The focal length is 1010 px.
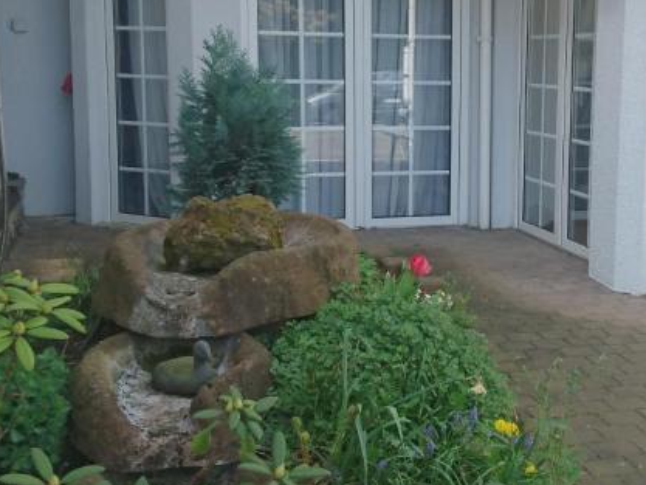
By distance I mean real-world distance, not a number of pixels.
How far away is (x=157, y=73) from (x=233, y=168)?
197 cm

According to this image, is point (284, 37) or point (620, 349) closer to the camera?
point (620, 349)

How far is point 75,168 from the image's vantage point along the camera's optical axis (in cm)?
850

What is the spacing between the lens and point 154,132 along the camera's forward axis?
8.09m

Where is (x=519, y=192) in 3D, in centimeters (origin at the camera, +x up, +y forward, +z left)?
(41, 817, -162)

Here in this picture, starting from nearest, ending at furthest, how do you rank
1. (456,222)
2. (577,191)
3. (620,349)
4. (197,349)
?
(197,349) < (620,349) < (577,191) < (456,222)

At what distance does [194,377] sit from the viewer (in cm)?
337

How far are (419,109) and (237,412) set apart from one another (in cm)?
659

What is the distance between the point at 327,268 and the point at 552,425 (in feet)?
3.63

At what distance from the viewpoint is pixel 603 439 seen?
3943 mm

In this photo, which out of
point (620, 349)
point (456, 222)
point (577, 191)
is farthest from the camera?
point (456, 222)

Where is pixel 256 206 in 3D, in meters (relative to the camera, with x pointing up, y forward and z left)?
(0.15, 4.16, 0.26)

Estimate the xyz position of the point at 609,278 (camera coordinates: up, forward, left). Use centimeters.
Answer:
(-23, 625, -182)

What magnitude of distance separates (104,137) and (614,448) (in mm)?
5410

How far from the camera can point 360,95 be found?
809 cm

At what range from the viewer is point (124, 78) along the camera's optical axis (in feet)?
26.7

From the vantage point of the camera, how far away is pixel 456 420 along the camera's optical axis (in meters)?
3.01

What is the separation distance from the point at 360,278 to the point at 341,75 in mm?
4285

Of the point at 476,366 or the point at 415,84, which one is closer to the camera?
the point at 476,366

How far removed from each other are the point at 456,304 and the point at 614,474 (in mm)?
1011

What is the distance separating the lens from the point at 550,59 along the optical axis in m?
7.42

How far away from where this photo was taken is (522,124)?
26.3 feet

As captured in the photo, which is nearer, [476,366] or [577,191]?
[476,366]
